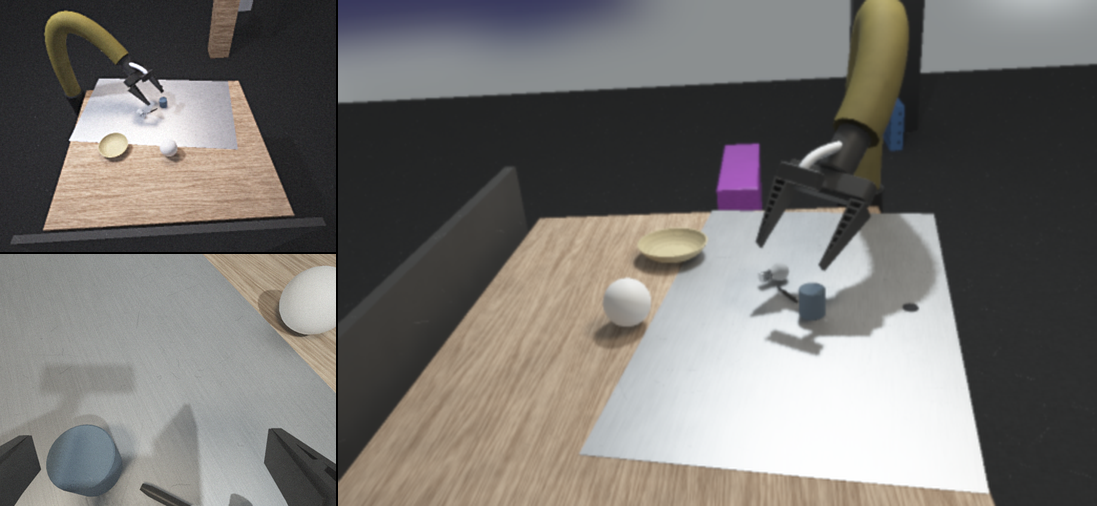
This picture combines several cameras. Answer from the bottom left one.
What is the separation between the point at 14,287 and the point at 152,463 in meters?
0.247

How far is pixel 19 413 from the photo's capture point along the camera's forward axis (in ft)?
0.583

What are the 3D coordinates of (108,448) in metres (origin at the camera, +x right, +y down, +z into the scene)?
(-0.034, 0.040, 0.128)

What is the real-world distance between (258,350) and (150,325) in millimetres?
117

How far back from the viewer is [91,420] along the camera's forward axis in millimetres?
178

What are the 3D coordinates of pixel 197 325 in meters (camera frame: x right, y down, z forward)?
(0.032, -0.061, 0.241)

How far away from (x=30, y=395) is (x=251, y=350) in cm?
21.0

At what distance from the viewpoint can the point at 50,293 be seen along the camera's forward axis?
0.824 feet

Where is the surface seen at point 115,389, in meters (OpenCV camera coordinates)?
(-0.046, 0.008, 0.194)

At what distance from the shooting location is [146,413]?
0.603 feet

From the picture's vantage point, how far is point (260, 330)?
244mm

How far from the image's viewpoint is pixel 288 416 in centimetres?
19.1

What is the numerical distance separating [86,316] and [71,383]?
0.270 ft

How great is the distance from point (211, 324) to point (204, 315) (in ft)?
0.049

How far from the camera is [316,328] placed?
212 mm

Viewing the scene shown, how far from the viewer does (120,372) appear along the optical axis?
20.3 centimetres

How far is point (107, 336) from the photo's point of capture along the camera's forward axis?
0.224 meters
